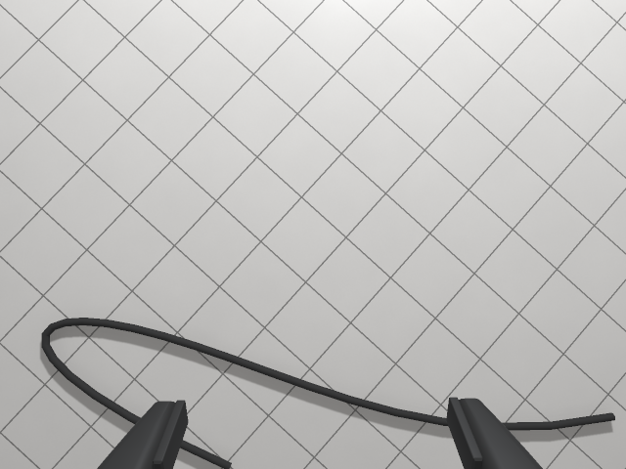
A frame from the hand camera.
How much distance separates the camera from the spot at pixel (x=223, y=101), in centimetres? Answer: 24.7 cm
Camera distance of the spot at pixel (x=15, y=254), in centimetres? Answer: 23.9 cm
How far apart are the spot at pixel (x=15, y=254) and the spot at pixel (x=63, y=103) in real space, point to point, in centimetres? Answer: 8.4 cm
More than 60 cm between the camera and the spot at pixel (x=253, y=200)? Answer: no
